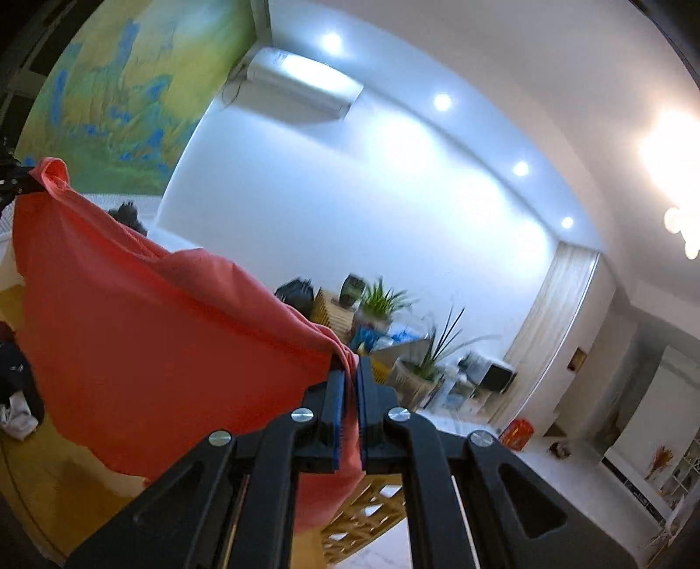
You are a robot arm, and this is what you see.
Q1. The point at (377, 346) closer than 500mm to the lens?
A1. no

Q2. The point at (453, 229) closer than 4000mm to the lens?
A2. yes

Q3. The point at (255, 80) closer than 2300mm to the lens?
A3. yes

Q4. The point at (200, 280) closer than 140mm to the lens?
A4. yes

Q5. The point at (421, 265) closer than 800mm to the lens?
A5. no

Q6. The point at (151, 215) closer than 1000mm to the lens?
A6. no

